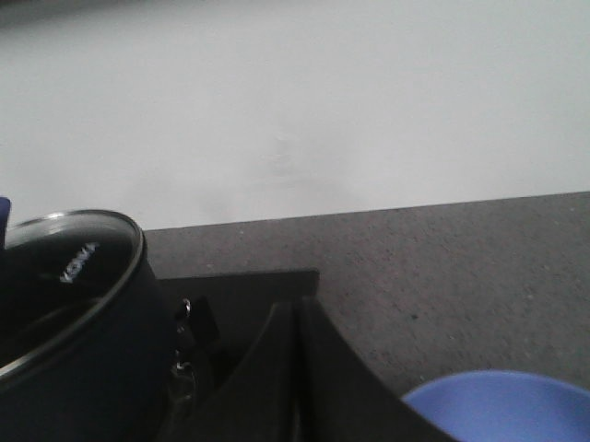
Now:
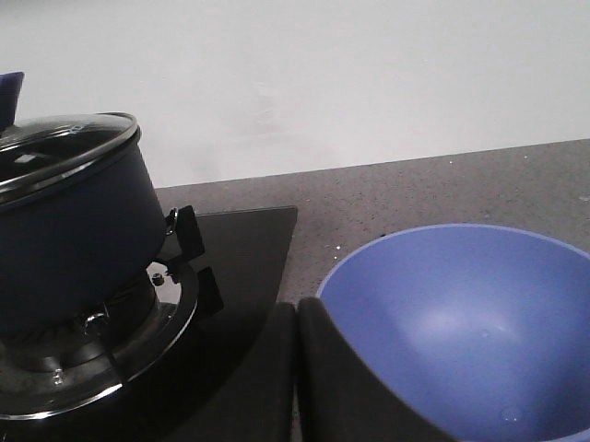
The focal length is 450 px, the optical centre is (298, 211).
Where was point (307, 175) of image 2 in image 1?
[328, 219]
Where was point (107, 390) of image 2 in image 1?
out of view
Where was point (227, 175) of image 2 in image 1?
[242, 216]
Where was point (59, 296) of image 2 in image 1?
out of view
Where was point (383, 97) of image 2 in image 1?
[413, 139]
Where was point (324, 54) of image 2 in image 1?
[347, 96]
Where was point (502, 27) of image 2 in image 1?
[551, 66]
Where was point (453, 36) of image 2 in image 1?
[493, 76]
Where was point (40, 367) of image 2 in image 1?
out of view
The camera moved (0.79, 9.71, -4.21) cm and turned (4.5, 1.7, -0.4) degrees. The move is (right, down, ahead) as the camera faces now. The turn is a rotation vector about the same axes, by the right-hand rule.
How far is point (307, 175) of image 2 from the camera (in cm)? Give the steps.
Match in image 1: (328, 219)
Lens distortion: small
Corrected for the turn = (328, 219) rotated by (-4.5, -1.7, 0.4) degrees = (315, 255)
Disparity in y = 255 - 175 = 80 px
Pixels from centre = 255 - 211 = 44 px
Depth = (focal length * move down - pixels from centre * move ahead) / disparity = (450 * 9.71 - 44 * (-4.21)) / 80 = (4369.5 - (-185.24)) / 80 = 4554.74 / 80 = 56.9 cm
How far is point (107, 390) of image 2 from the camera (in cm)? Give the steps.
Match in image 1: out of view, so can't triangulate
Depth ~ 29.4 cm
